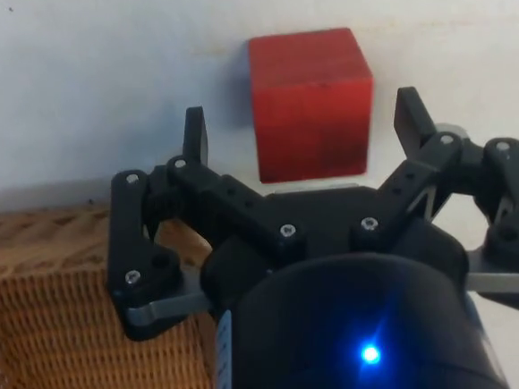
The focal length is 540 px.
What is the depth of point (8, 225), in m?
0.295
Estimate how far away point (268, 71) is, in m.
0.222
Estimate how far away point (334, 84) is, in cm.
20.9
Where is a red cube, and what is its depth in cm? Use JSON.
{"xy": [310, 78], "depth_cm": 21.2}
